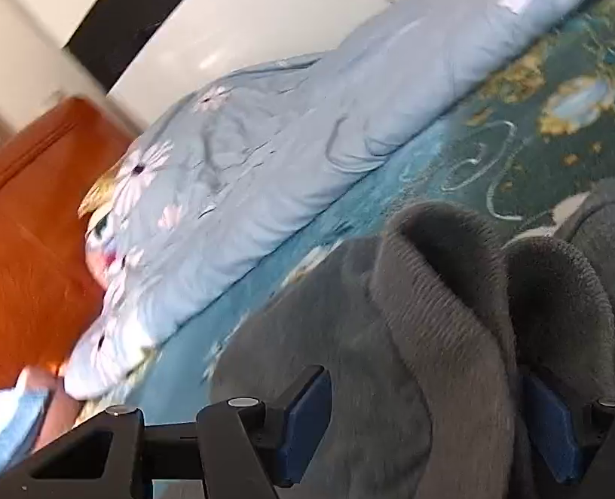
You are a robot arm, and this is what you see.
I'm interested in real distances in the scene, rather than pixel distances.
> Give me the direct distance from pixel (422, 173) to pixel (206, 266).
Roughly 14.9 inches
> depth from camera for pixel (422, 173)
Roughly 19.9 inches
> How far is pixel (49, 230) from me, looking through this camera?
Roughly 57.1 inches
